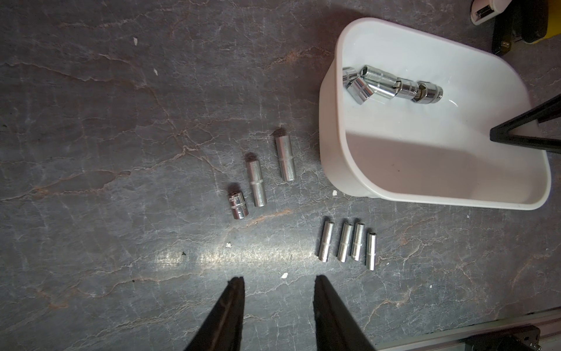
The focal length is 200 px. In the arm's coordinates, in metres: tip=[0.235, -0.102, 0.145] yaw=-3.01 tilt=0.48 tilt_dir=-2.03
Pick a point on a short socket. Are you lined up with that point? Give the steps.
Short socket: at (236, 199)
Going straight down, the gripper lands at: (246, 215)
Gap right in the picture ≈ -0.011 m
Gap up in the picture ≈ 0.018 m
Picture right, in the arm's axes = (cos(yaw), sin(yaw)) = (cos(-3.01), sin(-3.01)) = (-0.991, -0.131)
Picture up, in the arm's axes = (-sin(yaw), cos(yaw)) = (0.131, -0.991)
Move = gap right × picture right + gap up × picture up = -0.011 × (-0.991, -0.131) + 0.018 × (0.131, -0.991) = (0.013, -0.016) m
New position = tip + move = (0.235, -0.102) + (0.013, -0.016) = (0.248, -0.118) m
Distance to move = √(0.013² + (-0.016)²) = 0.021 m
Lined up (within 0.02 m)? 0.021 ≥ 0.02, so no
